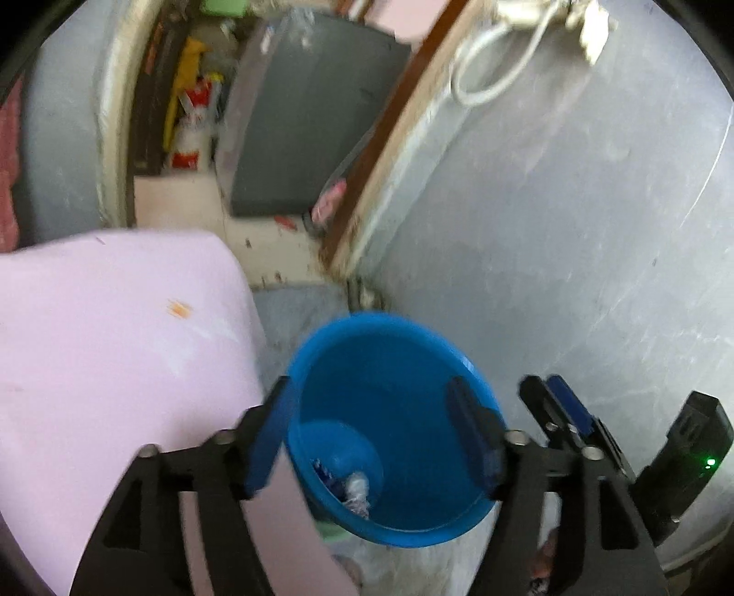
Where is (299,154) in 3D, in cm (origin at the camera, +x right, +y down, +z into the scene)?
(-25.1, -56.3, 89.0)

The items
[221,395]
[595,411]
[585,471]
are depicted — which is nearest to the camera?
[585,471]

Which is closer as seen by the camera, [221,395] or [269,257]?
[221,395]

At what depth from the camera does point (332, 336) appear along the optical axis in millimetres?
299

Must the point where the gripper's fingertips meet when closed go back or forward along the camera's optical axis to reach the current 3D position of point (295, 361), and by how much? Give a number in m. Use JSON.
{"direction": "forward", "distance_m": 0.124}

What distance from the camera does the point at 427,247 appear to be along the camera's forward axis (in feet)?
2.611

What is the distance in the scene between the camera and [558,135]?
0.425 meters

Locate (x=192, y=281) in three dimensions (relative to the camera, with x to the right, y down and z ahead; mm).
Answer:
(-118, -18, 161)

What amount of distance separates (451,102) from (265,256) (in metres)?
0.768

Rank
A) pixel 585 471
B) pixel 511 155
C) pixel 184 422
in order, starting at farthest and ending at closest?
pixel 511 155
pixel 184 422
pixel 585 471

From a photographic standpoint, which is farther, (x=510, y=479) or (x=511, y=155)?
(x=511, y=155)

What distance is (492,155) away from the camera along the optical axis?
1.892ft

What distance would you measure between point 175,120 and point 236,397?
1.486 meters

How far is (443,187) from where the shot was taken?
71.8 centimetres

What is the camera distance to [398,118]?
622 mm

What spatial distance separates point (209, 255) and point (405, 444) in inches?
16.46

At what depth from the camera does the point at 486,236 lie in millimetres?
635

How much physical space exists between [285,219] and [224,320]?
3.464ft

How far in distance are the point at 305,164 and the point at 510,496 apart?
1.098 m

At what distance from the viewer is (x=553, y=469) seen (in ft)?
0.203

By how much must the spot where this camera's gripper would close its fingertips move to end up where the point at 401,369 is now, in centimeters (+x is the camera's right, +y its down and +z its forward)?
(4.6, 5.1, 26.0)

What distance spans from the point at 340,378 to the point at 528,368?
1.467 ft

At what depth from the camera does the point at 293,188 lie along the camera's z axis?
100.1 cm

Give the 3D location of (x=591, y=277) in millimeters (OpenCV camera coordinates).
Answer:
(447, -65, 434)

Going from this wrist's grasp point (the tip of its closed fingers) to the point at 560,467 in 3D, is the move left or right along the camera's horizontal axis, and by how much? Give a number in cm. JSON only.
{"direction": "right", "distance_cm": 6.0}

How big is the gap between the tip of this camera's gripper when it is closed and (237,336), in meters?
0.089
